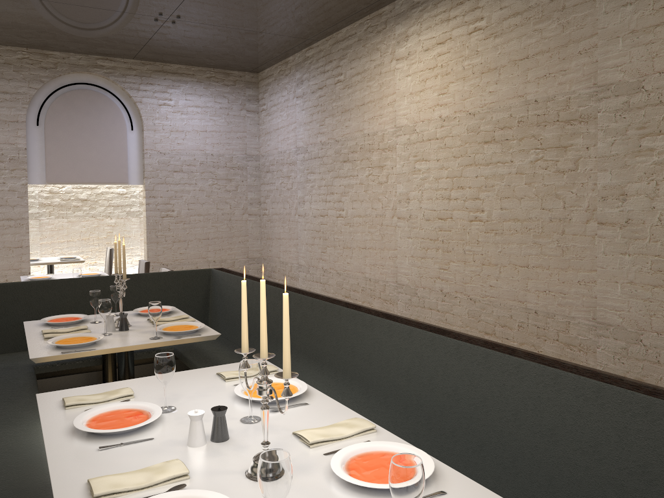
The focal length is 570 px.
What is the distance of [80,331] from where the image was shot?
3.74m

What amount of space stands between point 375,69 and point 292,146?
7.87ft

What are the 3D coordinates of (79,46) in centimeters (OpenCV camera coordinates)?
(-357, -252, 811)

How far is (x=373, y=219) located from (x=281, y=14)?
269cm

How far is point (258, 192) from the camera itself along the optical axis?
393 inches

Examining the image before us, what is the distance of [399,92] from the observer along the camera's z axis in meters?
6.44

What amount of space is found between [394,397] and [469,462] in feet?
1.79

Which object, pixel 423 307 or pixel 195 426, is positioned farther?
pixel 423 307

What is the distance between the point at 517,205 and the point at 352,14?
10.9ft

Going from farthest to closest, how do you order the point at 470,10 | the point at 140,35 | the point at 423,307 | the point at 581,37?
the point at 140,35 > the point at 423,307 > the point at 470,10 > the point at 581,37

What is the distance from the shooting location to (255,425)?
218 centimetres

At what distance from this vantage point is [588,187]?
439cm

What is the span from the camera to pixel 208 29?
7407 mm

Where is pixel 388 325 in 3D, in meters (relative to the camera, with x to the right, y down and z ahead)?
(0.29, 0.51, 2.91)

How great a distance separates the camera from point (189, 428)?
2.16 m

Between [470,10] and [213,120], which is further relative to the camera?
[213,120]

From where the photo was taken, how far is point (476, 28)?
538 centimetres

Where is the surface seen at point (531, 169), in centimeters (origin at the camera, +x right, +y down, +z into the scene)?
(169, -47, 487)

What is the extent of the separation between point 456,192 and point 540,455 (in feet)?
12.5

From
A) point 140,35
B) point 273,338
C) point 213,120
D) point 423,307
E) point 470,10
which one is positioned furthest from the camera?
point 213,120

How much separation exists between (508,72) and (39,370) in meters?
4.49

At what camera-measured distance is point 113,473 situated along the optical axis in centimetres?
180

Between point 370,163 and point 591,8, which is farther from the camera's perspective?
point 370,163
